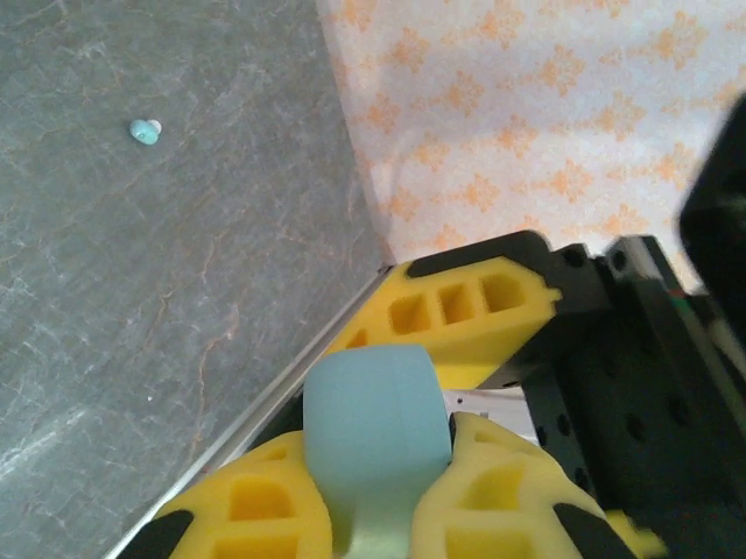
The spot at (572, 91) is 11.5 in above the counter.
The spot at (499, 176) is 7.4 in above the counter.
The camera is 13.0 in above the counter.
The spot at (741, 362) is 14.0 in above the counter.
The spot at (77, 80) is 0.0 in above the counter.
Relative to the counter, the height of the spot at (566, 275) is 12.5 in.
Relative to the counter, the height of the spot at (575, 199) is 11.2 in.
